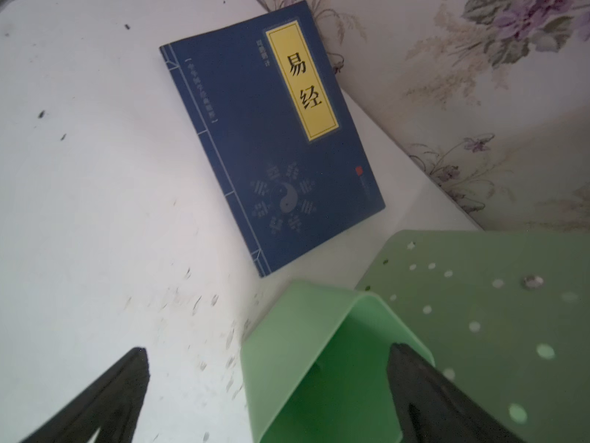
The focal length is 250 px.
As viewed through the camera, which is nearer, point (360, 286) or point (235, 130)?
point (235, 130)

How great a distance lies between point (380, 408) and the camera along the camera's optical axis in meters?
0.15

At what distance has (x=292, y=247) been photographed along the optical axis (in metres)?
0.21

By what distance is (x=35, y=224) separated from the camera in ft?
0.50

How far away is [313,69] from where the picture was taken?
218mm

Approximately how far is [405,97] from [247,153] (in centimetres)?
17.0

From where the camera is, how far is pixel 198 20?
7.82 inches

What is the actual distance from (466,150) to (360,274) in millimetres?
164

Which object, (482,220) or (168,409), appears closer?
(168,409)

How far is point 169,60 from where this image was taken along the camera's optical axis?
179 millimetres

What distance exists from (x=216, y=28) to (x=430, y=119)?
219 millimetres

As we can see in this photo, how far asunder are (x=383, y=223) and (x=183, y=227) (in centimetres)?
19.4

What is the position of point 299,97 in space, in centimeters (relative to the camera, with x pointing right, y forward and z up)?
(0.3, 21.5, 10.1)

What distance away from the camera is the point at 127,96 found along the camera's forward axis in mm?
176

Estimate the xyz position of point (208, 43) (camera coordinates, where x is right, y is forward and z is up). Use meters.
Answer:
(-0.069, 0.189, 0.132)

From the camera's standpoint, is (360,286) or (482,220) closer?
(360,286)

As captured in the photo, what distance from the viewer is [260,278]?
20.5 cm
